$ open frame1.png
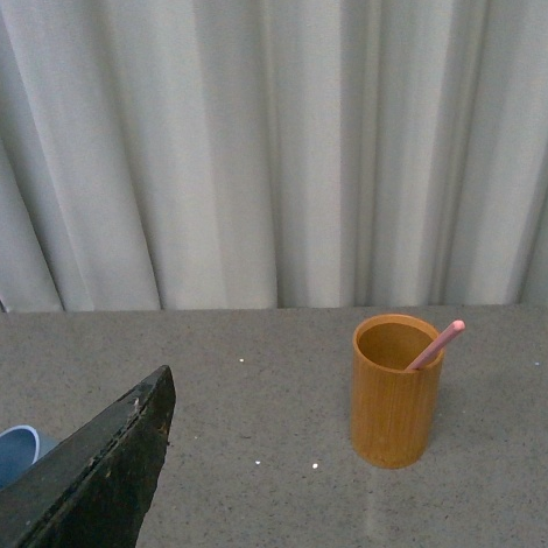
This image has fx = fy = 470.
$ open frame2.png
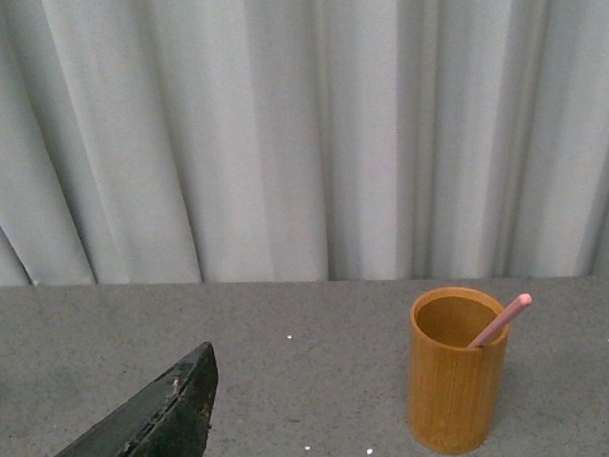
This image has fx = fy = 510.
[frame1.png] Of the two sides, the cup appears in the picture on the right.
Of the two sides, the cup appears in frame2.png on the right.
